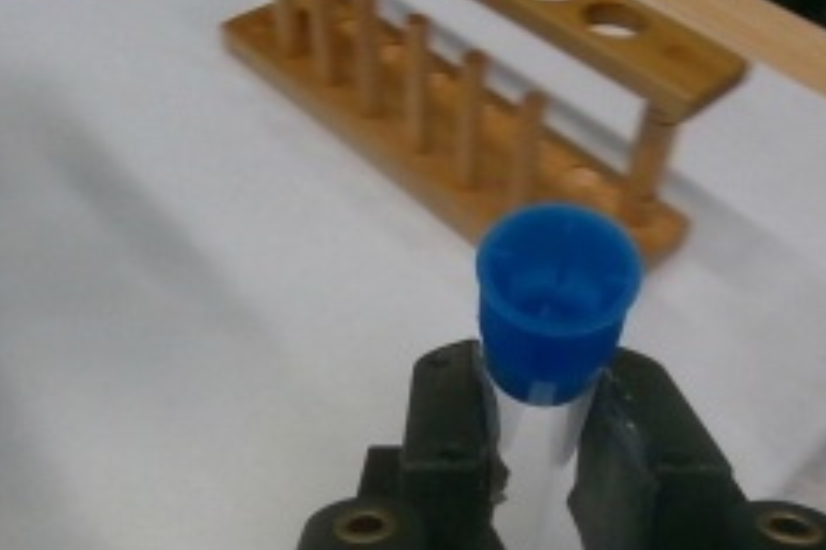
The real width of the blue cap is roughly 15 millimeters.
Physically, the blue cap is about 22 millimeters in length.
The picture puts the blue cap at a depth of 76 millimeters.
